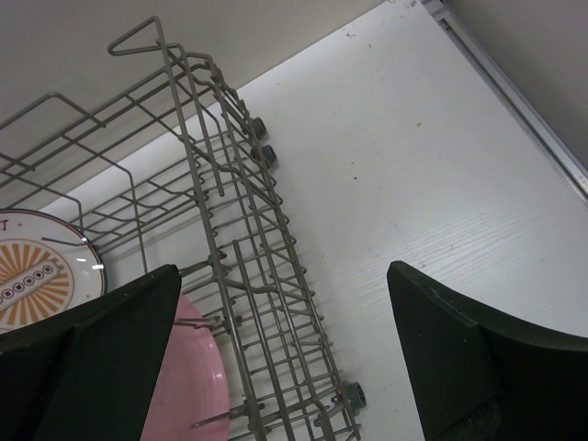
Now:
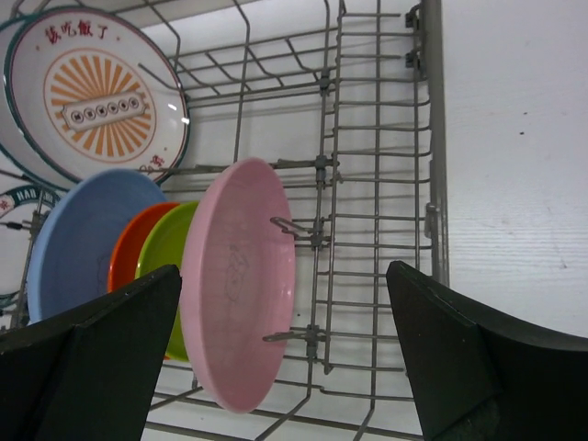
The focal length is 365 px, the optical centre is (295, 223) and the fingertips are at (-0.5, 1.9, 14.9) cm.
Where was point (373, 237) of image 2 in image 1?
[273, 304]
